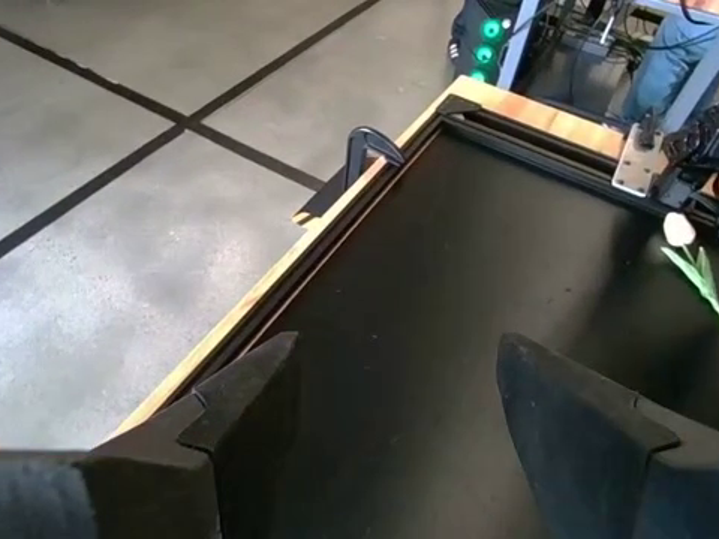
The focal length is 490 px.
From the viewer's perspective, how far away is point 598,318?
1.923ft

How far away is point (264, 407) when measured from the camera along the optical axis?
3.00 inches

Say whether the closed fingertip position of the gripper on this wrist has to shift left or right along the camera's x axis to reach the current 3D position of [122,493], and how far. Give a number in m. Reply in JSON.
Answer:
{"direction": "left", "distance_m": 0.030}

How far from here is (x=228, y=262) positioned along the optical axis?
5.605ft

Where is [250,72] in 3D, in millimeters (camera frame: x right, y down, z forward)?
(-562, -1019, 2514)

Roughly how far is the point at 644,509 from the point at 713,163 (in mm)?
722

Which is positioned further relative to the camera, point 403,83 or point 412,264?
point 403,83

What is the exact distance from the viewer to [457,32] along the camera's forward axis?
2.473 m

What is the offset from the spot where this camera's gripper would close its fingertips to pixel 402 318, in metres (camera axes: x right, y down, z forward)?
(0.040, 0.037, 0.460)

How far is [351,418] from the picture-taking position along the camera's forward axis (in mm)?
489

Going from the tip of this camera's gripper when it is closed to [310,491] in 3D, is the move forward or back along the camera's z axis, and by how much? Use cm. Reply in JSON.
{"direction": "forward", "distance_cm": 33.5}

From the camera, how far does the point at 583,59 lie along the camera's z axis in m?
2.324

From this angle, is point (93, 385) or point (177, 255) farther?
point (177, 255)

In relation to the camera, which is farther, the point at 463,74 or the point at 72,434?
the point at 463,74

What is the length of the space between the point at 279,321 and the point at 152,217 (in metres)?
1.465

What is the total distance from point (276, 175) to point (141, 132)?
66.7 centimetres

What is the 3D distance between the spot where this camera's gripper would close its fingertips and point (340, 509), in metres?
0.382

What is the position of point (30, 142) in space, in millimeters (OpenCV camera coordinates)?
(-1393, -536, 2045)

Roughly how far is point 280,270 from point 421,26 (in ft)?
9.355

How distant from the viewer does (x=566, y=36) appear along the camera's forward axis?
231.3cm

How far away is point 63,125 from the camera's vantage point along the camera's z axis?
2140 millimetres

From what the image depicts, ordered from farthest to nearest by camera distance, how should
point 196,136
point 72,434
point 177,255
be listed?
point 196,136 → point 177,255 → point 72,434

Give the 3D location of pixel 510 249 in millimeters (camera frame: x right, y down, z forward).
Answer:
(202, -27, 650)

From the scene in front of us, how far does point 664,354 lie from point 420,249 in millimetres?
314

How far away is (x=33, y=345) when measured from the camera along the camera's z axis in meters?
1.464

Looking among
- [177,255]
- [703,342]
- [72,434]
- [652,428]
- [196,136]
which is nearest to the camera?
[652,428]

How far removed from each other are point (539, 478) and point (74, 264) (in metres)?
1.877
